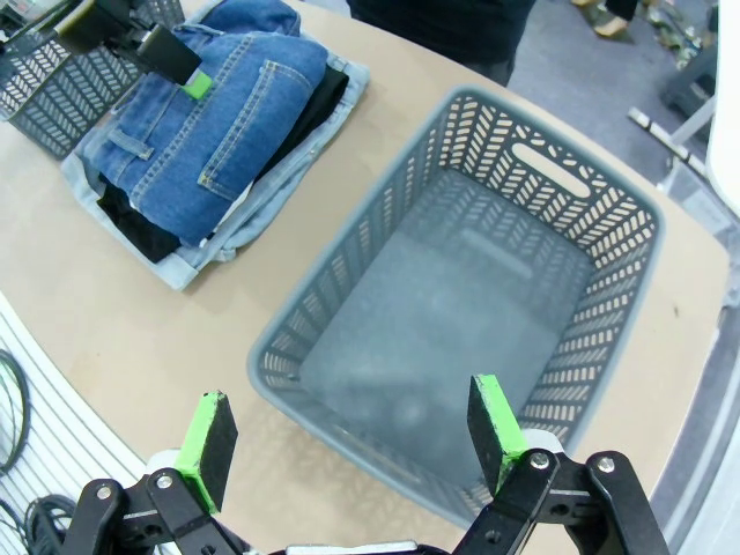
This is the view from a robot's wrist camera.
### What's the depth of pixel (81, 245) in this frame? Tell me briefly.
About 0.424 meters from the camera.

### Tell me the distance between the camera and pixel (482, 431). Tell me briefly.
Somewhere near 0.119 meters.

### From this vantage point, how far off is pixel (162, 507)? Tell me briefly.
Roughly 0.078 meters.

### Depth check: is pixel (175, 185) in front of pixel (214, 387) from the camera's point of view? Yes or no?
yes

### Tell me how far into the scene pixel (409, 345) sits, measured from the camera. Answer in a sentence.
I'd say 0.393 meters.

### If I drew a straight line from pixel (409, 345) to pixel (214, 387), how long would it be? Tell me briefly.
0.195 meters

### what is distance of pixel (680, 338) to the camera
Tell me briefly.
0.397 meters.

### Roughly how far is pixel (162, 507) from pixel (81, 245) in the actual scene? Tell me briefly.
About 0.470 meters apart.

